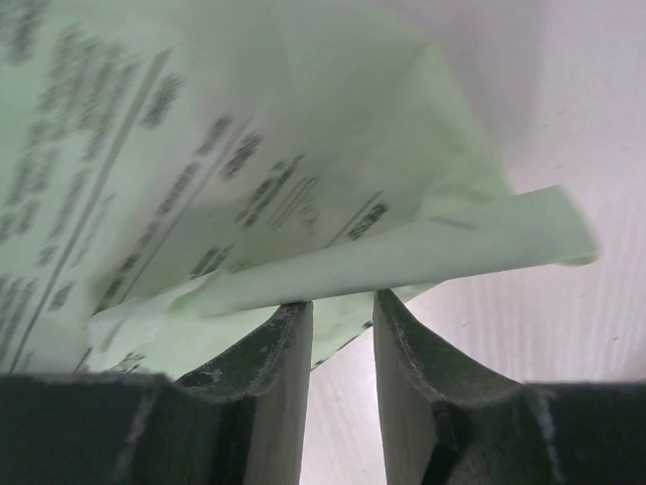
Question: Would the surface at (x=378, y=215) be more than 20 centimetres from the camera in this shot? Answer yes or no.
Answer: No

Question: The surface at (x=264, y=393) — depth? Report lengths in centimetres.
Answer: 6.3

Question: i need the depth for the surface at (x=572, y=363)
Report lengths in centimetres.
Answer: 17.8

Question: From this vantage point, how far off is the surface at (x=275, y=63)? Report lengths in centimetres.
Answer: 12.8

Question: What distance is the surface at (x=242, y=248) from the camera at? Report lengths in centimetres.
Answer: 16.2

